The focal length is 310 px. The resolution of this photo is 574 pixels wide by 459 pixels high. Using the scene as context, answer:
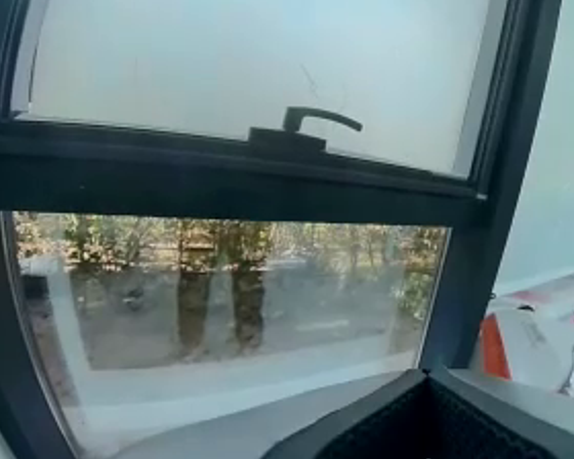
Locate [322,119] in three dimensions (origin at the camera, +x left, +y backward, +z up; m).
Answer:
(-0.050, -0.491, 0.176)

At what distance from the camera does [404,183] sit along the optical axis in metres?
0.517

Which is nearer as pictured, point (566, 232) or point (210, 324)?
point (210, 324)

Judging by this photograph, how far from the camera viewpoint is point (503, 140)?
0.529 metres

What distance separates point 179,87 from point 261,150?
0.155 m

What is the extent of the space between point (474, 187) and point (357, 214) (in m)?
0.285

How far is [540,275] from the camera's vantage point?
2.958ft

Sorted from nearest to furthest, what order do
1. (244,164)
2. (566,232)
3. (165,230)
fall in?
(244,164)
(165,230)
(566,232)

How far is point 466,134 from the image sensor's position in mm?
582

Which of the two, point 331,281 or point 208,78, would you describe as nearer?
point 208,78

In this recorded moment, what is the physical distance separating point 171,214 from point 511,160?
635mm

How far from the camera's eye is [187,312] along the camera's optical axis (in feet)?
1.974

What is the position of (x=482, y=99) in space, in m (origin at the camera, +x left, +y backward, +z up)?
(-0.396, -0.536, 0.289)

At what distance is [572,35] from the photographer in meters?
0.591

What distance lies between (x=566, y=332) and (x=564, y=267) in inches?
51.77

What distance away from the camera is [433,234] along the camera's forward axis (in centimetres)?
70.1

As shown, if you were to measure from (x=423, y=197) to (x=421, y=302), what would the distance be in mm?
357

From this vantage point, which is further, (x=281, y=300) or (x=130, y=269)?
(x=281, y=300)

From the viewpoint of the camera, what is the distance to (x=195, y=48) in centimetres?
43.9

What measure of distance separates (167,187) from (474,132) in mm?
587

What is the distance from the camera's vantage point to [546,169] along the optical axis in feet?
2.386

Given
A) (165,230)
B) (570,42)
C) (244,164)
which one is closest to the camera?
(244,164)

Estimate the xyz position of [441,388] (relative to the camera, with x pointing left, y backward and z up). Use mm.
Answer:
(-46, -85, -53)
